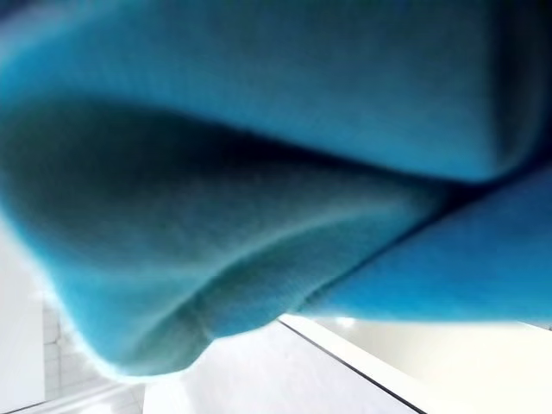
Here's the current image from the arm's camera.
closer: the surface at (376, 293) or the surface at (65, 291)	the surface at (65, 291)
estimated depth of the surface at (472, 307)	7.2 cm
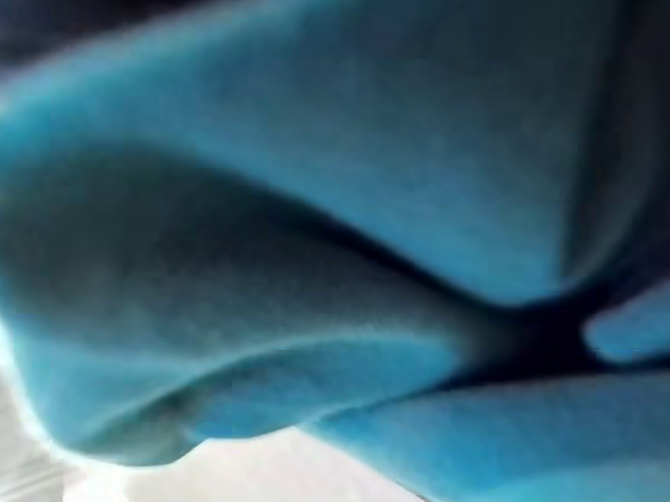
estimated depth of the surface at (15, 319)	4.8 cm
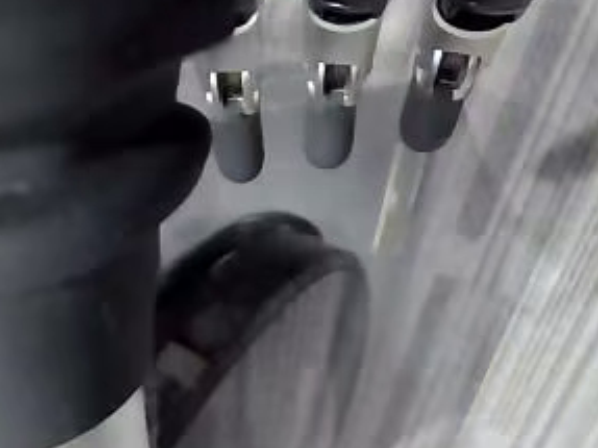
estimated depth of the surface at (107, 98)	4.7 cm
